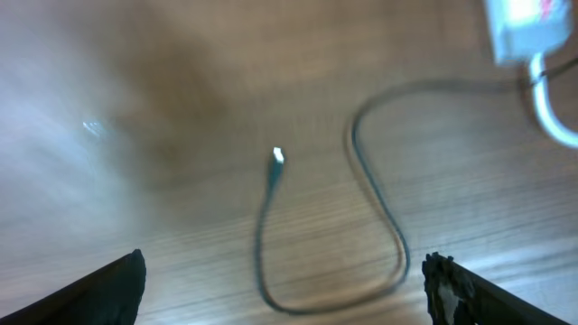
**How much is the distance from point (527,33) to point (235,216), in m? Answer in JSON.**
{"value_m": 0.34}

**If I'm looking through this camera, how far away is point (527,33), in m? Answer in JSON.**
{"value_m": 0.29}

**Could you estimate how far point (172,264) is from the camera, in m? Answer in JSON.**
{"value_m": 0.30}

**Quick one: depth of point (235,216), in m? Answer in JSON.**
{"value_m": 0.31}

**How much distance separates the camera from point (526,267), in m? Answer in JSON.**
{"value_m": 0.32}

